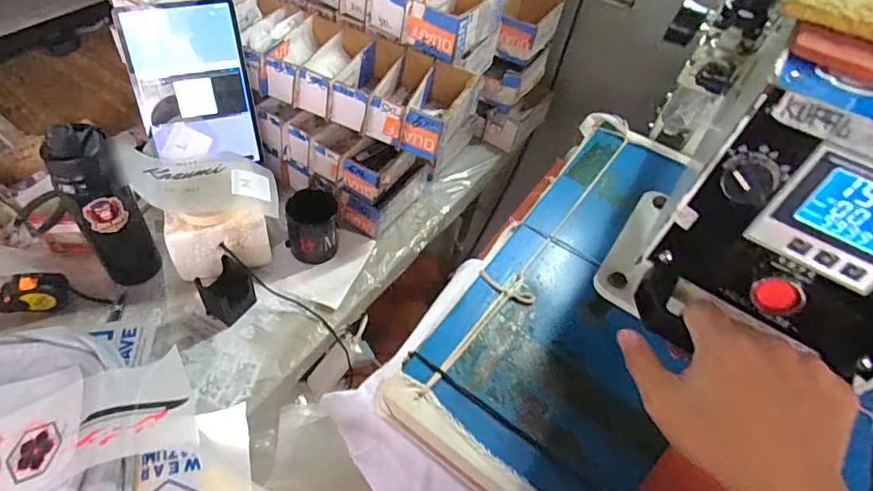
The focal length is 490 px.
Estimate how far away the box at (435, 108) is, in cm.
76.2
